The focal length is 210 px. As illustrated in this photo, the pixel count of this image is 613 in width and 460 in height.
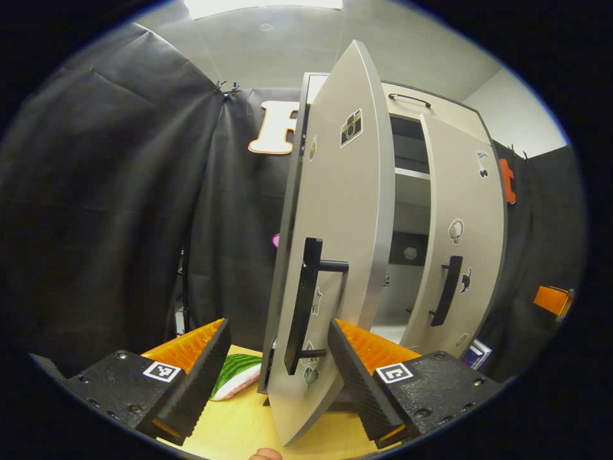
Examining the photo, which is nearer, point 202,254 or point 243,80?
point 202,254

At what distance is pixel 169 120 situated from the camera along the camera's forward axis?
0.41 m

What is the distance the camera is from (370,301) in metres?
0.12

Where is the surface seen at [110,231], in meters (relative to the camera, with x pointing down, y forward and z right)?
(0.001, 0.294, -0.428)

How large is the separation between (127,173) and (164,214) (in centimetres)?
18.7

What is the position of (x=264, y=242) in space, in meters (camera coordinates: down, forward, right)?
(0.049, 0.691, -0.146)

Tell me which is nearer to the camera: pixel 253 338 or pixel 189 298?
pixel 189 298

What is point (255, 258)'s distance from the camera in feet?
2.27

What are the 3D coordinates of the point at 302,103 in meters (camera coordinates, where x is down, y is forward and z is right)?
(-0.310, 0.365, 0.002)

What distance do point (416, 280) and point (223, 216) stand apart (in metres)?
0.71

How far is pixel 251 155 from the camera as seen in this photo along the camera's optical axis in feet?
2.23

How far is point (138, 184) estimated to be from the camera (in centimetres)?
36.1

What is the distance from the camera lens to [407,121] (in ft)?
1.27

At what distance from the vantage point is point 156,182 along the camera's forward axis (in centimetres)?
42.4

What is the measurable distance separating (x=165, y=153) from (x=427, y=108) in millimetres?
719

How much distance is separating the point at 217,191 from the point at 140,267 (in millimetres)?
391

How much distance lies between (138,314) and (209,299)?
0.939 ft

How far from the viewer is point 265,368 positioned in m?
0.36

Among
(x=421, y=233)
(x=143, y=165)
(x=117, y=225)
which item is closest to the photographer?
(x=117, y=225)

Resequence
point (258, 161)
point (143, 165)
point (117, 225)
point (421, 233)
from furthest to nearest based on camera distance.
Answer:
point (258, 161), point (421, 233), point (143, 165), point (117, 225)

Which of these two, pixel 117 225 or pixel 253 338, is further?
pixel 253 338

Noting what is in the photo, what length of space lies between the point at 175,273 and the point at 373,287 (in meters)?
0.64

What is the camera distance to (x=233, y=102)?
692 mm
